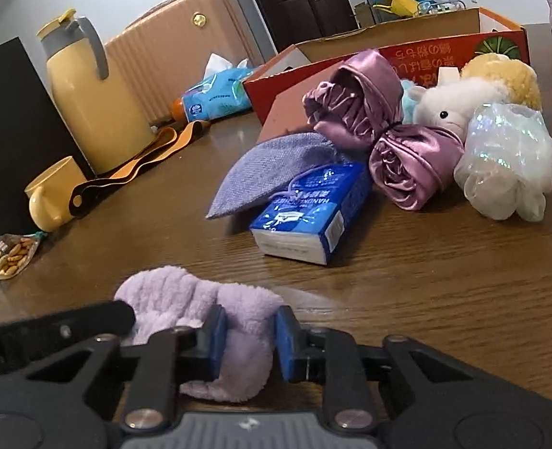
What is the depth value of the spot at pixel (77, 352) in cm?
Answer:
7.7 cm.
What is the depth value of the spot at pixel (535, 273) in cm?
Answer:
14.4 cm.
What is the depth value of the spot at pixel (474, 48) in cm?
Answer:
28.4 cm.
What is the depth value of the spot at pixel (475, 222) in cm?
Answer:
18.9 cm.
What is the depth value of the spot at pixel (469, 268) in cm?
Answer:
16.6 cm.
